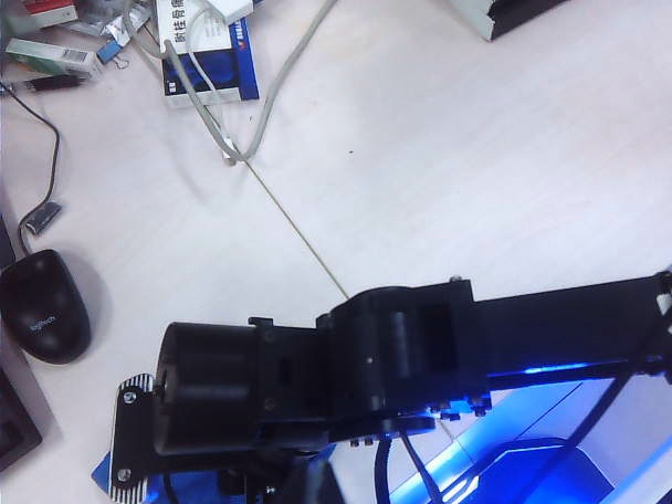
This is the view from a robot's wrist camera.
From the fingertips, the distance to the mouse @ column 44, row 304 comes to 16.9 in.
